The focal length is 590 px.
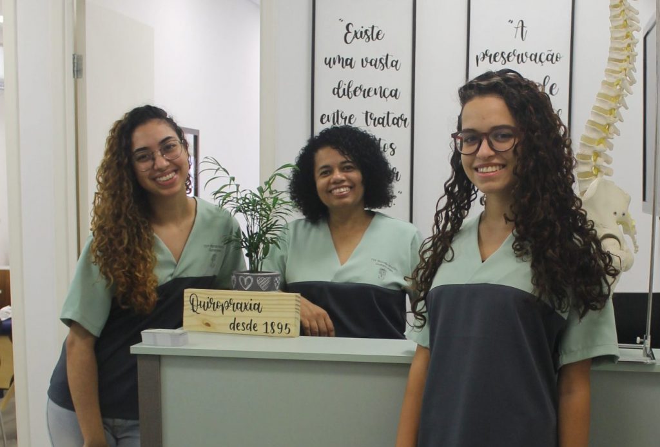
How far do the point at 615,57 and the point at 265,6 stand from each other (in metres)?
1.63

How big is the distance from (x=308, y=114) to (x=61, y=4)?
3.49 ft

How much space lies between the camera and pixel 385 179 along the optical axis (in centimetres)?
173

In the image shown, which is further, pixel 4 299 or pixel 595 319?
pixel 4 299

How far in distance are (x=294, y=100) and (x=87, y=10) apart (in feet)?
2.97

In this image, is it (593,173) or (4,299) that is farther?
(4,299)

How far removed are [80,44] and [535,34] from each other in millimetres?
1813

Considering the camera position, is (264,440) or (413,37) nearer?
(264,440)

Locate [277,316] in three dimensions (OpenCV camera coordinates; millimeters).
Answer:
(-105, 185, 1176)

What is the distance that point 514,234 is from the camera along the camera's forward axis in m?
0.98

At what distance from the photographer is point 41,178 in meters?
2.40

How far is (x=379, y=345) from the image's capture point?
114cm

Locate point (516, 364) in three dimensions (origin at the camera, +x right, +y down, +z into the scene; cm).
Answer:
(29, 22, 91)

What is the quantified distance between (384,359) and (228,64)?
3489mm

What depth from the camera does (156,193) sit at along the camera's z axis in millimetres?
1435

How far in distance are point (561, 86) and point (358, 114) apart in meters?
0.79

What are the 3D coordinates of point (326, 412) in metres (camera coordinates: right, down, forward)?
(-0.01, 0.34, 1.07)

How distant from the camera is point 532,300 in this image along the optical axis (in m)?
0.92

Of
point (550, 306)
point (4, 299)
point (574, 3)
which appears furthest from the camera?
point (4, 299)

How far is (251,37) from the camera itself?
4605mm

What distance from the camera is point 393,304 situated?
1.56m

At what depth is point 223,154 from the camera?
4129 millimetres

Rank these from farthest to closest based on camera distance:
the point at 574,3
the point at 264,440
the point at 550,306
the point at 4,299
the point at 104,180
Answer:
1. the point at 4,299
2. the point at 574,3
3. the point at 104,180
4. the point at 264,440
5. the point at 550,306
